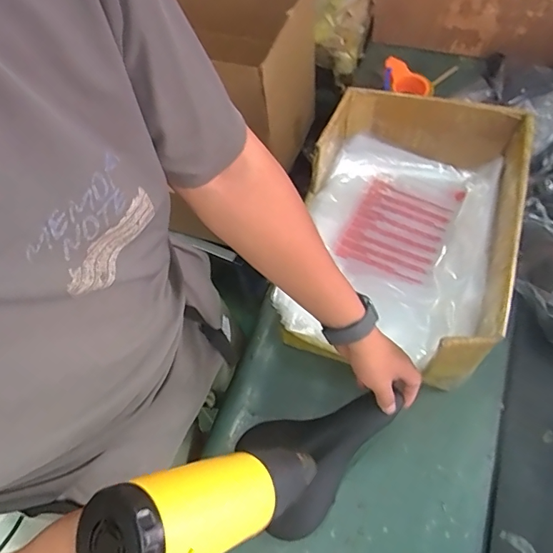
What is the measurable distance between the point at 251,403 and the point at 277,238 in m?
0.403

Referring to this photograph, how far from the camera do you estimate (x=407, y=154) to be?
2.737 feet

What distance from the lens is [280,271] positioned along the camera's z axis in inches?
18.79

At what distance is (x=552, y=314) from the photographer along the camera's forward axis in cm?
69.0

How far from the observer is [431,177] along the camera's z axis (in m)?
0.844

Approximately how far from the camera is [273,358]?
0.786 meters

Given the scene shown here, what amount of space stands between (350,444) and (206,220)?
366 millimetres

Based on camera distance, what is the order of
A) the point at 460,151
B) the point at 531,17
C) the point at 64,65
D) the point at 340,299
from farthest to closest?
the point at 531,17, the point at 460,151, the point at 340,299, the point at 64,65

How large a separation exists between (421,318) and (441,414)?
0.508ft

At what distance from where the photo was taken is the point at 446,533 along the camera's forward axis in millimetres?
631

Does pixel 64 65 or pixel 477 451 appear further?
pixel 477 451

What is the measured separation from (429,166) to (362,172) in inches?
4.92

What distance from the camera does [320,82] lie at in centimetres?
108.8

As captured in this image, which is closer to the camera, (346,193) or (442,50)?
(346,193)

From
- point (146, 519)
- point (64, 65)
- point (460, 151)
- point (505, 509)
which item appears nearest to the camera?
point (64, 65)

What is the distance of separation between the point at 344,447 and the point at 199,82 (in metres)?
0.489

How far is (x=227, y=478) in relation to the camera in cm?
37.1

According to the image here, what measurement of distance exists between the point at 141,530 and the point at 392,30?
123.7 cm

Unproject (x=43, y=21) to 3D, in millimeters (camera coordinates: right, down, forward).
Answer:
(-111, -122, 211)

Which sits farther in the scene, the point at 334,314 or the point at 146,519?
the point at 334,314

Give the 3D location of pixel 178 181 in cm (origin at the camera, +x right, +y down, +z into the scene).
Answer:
(-8.3, -8.0, 37.3)

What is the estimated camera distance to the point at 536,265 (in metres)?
0.789

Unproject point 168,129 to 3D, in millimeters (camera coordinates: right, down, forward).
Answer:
(-79, -107, 322)
